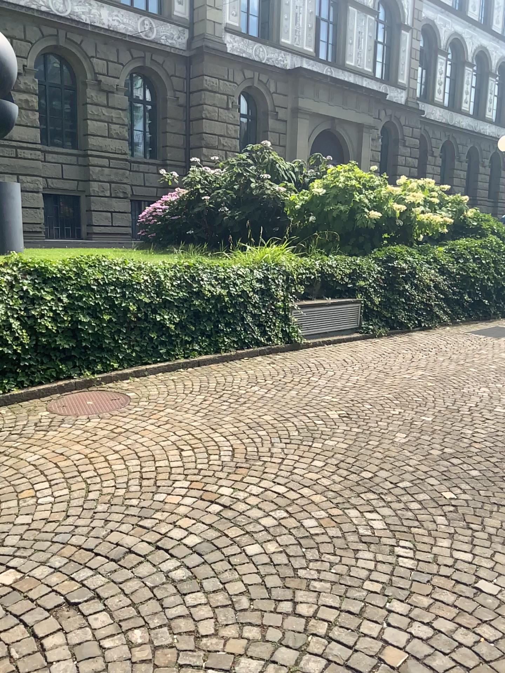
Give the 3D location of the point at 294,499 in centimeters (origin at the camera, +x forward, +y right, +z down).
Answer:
(352, 27, 107)

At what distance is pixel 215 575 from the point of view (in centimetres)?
270

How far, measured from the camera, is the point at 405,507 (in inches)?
136

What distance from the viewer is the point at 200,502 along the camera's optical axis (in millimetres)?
3434

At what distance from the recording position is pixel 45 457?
13.5ft

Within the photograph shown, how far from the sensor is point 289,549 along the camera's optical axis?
294 cm

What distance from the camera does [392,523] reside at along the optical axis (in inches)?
128

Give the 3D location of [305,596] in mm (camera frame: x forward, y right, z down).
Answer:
(2551, 243, 1215)

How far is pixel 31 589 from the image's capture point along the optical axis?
2609mm

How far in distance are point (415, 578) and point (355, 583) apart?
12.0 inches

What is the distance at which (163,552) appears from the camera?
2.88 meters

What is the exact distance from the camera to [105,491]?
3.53 m

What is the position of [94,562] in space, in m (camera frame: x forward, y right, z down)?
(2.79, -0.78, 1.16)

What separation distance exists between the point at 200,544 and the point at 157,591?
0.43 metres
